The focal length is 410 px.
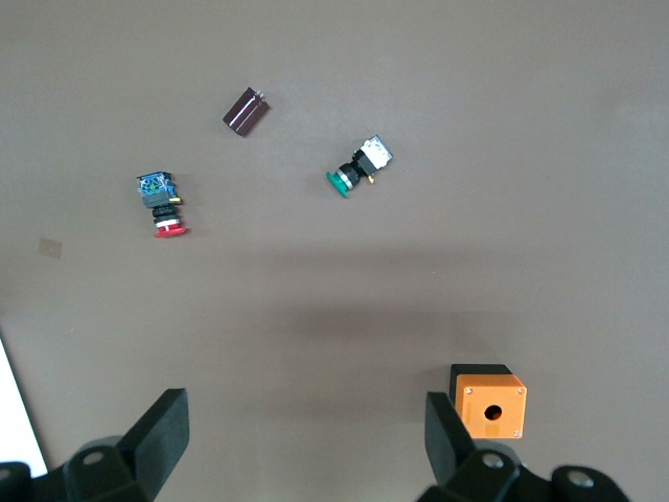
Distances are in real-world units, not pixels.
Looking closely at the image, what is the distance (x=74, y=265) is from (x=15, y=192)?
0.117 meters

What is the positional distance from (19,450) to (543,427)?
0.755 meters

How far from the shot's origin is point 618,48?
18.88 inches

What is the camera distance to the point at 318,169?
20.10 inches

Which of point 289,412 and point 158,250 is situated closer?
point 158,250

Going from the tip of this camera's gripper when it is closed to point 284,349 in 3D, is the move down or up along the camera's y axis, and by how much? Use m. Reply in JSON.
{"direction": "down", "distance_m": 0.074}

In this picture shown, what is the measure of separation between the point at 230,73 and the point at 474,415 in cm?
52.1

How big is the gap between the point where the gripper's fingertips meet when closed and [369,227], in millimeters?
374

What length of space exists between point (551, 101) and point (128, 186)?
0.542 meters

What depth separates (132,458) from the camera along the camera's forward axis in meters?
0.112

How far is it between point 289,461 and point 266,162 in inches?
16.73

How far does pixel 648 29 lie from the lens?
47.6cm

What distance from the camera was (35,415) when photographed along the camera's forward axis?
57.9 cm

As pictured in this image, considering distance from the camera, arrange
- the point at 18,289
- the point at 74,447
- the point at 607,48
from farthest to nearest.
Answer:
the point at 74,447, the point at 18,289, the point at 607,48

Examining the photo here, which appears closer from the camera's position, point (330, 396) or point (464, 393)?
point (464, 393)

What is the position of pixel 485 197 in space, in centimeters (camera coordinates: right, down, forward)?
(18.9, -7.1, 51.3)

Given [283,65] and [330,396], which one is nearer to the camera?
[283,65]

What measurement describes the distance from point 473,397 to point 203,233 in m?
0.402

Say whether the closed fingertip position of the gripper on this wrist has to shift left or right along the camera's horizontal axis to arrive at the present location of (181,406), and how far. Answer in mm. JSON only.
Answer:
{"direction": "left", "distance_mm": 45}

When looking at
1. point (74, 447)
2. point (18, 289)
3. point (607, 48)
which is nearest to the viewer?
point (607, 48)

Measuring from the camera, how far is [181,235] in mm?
529

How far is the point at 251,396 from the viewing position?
56.8 centimetres

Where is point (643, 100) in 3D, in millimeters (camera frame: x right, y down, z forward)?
(374, -185, 490)

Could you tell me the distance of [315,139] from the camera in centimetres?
50.4

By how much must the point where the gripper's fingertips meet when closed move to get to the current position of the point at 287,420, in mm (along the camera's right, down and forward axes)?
(-59, 180, 410)

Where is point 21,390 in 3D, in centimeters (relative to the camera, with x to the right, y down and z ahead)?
(-45.1, 19.7, 57.2)

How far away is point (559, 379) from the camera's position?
0.556 m
